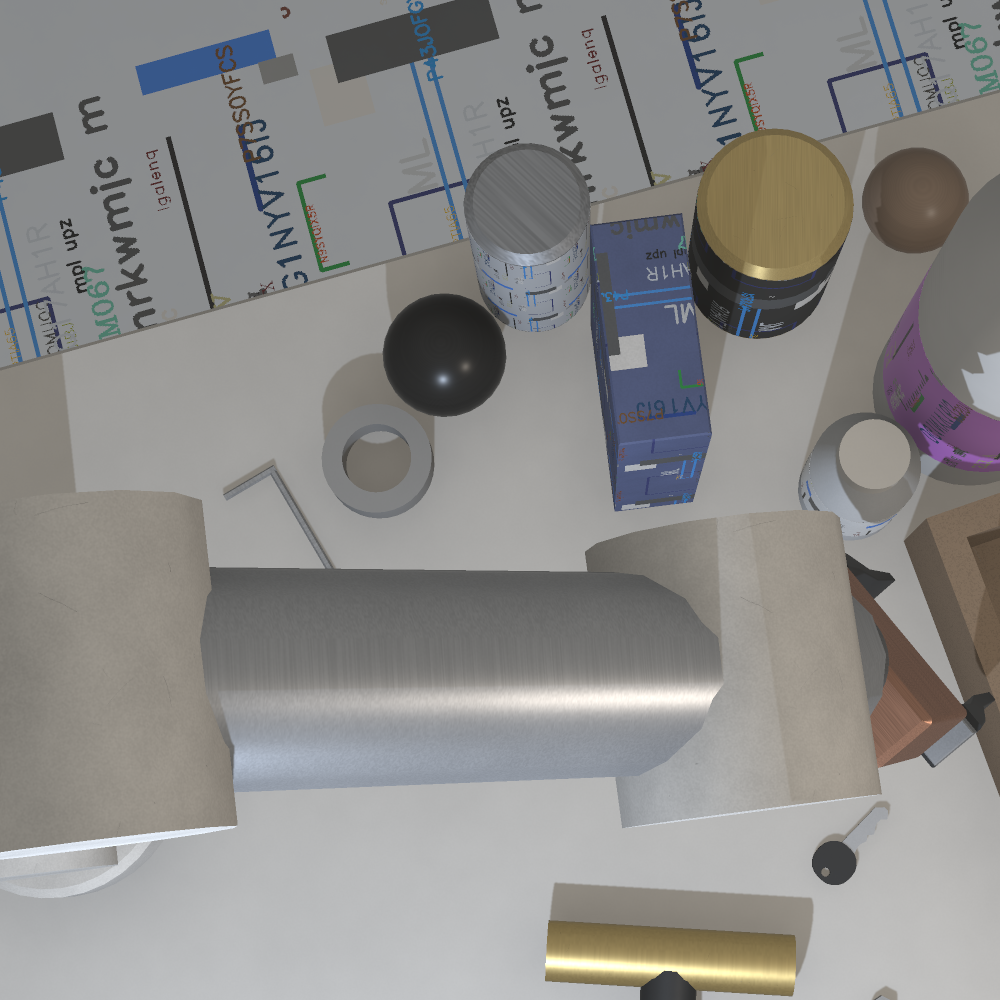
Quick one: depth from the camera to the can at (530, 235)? Around 96.9cm.
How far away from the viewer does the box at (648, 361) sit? Around 91.1cm.
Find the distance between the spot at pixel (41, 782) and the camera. Around 60.3cm.
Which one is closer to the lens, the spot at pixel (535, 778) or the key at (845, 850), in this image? The spot at pixel (535, 778).
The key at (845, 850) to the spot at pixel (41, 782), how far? Around 53.7cm.
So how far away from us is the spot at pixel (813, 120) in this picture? Around 176.8cm.
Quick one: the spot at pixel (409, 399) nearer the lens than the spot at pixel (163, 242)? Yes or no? Yes.
